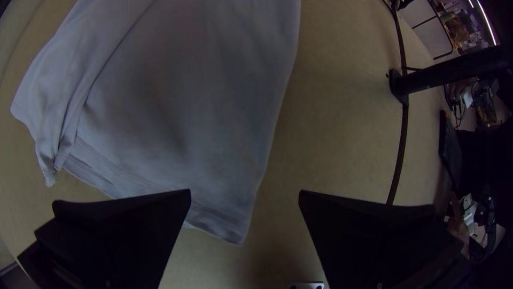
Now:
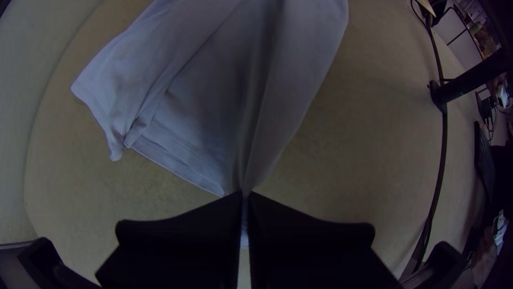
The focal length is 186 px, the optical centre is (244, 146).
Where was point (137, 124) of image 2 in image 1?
[63, 144]
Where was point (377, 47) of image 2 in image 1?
[326, 31]
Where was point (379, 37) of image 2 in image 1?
[330, 19]
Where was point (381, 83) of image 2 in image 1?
[326, 74]
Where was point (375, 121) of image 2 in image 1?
[315, 120]
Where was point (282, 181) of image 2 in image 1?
[201, 197]
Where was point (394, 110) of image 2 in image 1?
[341, 105]
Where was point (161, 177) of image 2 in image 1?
[90, 198]
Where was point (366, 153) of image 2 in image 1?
[302, 160]
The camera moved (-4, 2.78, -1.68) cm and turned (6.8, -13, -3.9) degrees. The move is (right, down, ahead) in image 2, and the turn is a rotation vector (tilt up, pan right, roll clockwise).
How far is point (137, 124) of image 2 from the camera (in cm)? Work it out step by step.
In image 1: (63, 144)
Lens distortion: too large to triangulate
Depth by eye ≈ 17.8 cm
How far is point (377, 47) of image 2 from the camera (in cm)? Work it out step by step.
In image 1: (326, 31)
Lens distortion: too large to triangulate
Depth by eye ≈ 17.9 cm
